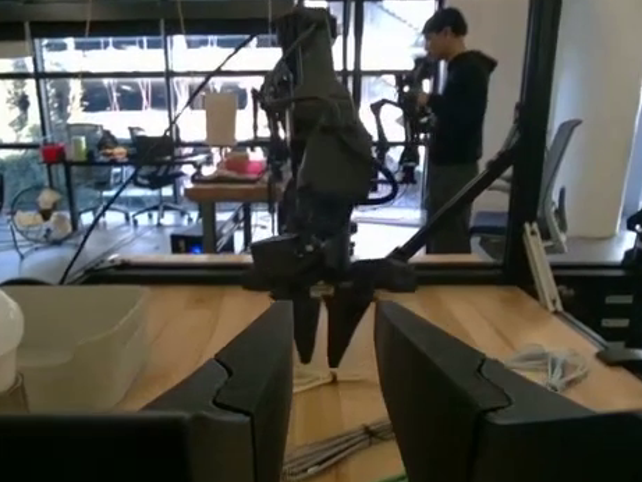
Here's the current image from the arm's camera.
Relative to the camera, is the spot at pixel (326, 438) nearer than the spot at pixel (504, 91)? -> yes
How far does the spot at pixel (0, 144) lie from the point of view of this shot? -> approximately 362 cm
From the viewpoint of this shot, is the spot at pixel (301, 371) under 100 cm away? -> yes
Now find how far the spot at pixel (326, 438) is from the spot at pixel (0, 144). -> approximately 433 cm
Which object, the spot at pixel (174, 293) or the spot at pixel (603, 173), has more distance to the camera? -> the spot at pixel (603, 173)
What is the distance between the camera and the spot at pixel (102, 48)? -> approximately 361 cm
